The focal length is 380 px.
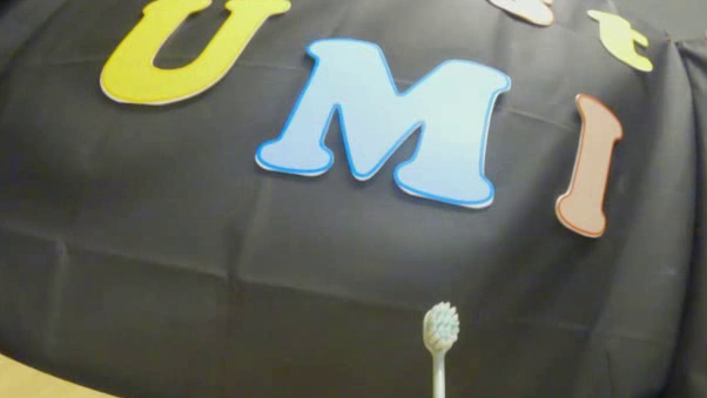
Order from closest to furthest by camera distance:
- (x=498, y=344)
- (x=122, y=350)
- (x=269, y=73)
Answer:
(x=122, y=350) < (x=498, y=344) < (x=269, y=73)

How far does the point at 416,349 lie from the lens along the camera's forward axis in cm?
54.7

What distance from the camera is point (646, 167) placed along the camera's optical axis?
74.3cm

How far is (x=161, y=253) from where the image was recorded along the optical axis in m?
0.533

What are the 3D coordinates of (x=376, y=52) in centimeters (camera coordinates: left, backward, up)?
(-2.7, -69.7, 33.4)

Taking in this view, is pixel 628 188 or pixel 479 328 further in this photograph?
pixel 628 188

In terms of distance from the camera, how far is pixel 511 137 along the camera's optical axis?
677 mm

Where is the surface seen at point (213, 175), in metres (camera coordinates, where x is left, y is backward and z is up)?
(0.227, -0.583, 0.054)

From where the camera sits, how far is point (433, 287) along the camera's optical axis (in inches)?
22.74

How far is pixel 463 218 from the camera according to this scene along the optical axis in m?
0.614

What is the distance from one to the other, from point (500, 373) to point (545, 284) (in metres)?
0.208

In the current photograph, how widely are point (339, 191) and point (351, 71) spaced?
274mm

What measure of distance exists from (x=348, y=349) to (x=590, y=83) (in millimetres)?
877

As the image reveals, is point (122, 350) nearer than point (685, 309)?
Yes

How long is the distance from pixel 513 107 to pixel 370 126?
11.79 inches

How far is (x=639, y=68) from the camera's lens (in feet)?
2.787

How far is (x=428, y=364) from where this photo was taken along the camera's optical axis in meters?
0.543

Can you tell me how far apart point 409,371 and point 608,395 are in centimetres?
50.0

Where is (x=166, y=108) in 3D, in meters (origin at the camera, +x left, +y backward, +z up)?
(0.343, -0.607, 0.205)

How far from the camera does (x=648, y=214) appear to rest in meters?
0.703

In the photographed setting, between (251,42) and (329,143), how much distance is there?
1.001 feet

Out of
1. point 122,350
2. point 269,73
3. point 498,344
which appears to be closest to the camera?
point 122,350
